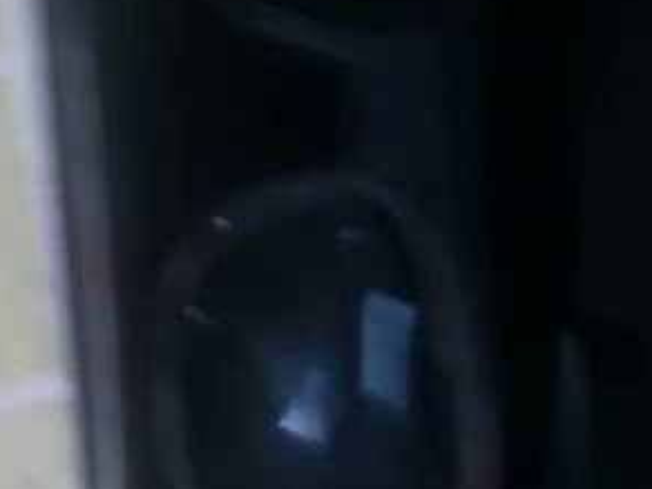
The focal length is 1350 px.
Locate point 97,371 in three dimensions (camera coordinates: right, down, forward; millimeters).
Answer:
(-30, 17, 179)

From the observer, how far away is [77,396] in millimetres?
186

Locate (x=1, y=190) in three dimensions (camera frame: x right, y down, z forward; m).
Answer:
(-0.042, -0.007, 0.173)

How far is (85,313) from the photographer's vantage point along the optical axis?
0.18 meters

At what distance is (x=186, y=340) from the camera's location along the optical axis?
0.549 ft

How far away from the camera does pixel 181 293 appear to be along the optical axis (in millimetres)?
166

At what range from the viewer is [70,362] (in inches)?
7.25

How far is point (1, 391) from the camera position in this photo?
0.18 metres

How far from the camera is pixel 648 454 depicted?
0.09 metres

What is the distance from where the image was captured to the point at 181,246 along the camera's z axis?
0.16 meters

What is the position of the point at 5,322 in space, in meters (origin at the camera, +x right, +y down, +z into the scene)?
(-0.043, 0.010, 0.180)

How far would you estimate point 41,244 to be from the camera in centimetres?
17.7
